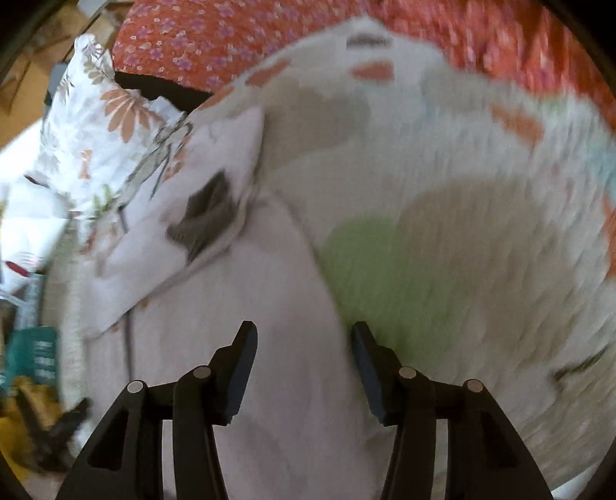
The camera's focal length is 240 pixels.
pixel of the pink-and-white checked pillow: Not found
